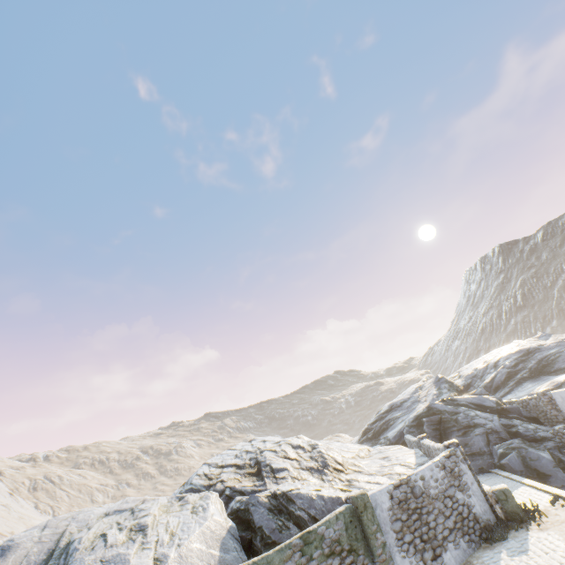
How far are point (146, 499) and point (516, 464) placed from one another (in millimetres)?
20838

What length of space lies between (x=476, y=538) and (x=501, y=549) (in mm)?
919

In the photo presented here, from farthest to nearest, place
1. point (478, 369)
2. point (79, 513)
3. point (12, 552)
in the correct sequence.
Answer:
point (478, 369), point (79, 513), point (12, 552)

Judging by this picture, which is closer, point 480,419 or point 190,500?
point 190,500

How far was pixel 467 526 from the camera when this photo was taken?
11062 mm

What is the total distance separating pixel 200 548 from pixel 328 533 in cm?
456

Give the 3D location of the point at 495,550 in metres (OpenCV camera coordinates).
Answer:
(7.72, 9.71, 10.23)

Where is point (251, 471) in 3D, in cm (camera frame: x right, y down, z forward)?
(-195, 1177, 1756)

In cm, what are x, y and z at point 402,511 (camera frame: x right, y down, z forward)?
(444, 851, 1049)

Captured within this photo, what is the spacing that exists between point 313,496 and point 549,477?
48.6 feet

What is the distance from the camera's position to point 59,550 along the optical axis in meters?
10.3

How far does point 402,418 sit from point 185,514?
23.3 m

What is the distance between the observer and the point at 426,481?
11.5 m

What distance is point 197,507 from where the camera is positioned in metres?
12.0

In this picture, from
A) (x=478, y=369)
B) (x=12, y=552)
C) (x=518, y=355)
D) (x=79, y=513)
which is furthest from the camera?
(x=478, y=369)

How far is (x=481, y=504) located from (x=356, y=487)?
19.1 ft

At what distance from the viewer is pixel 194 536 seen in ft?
33.1

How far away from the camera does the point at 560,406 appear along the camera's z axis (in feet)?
59.5

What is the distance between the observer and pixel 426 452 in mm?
17484

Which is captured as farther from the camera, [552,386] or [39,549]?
[552,386]

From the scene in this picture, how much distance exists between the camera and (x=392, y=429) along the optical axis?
2795 centimetres

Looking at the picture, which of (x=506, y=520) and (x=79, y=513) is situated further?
(x=79, y=513)

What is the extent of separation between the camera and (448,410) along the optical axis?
71.6 feet
